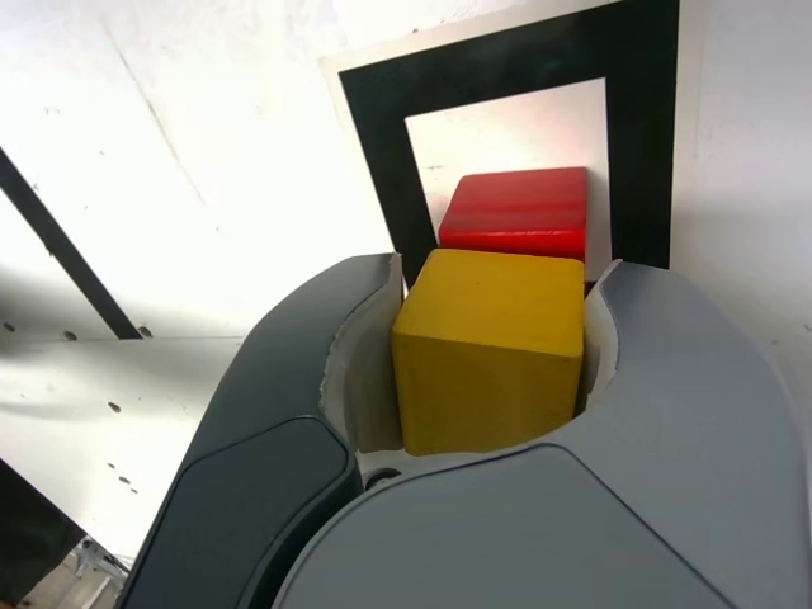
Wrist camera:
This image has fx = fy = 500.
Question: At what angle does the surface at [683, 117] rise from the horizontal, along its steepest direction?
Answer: 0°

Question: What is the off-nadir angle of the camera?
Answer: 41°

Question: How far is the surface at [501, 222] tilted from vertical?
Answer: 1°

